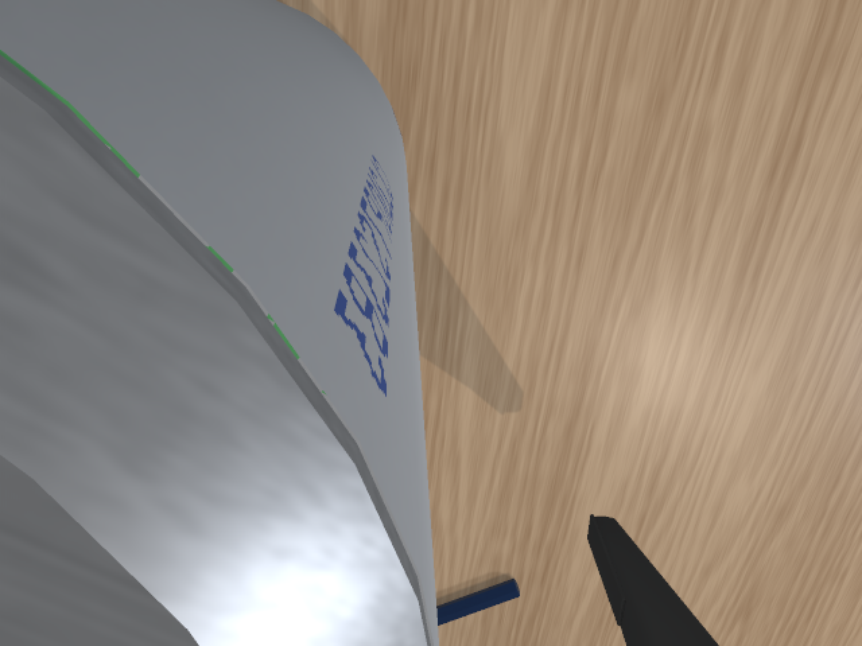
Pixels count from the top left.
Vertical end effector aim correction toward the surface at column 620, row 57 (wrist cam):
up
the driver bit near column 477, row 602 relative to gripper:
17 mm right, 50 mm down, 26 mm forward
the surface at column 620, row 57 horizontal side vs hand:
right
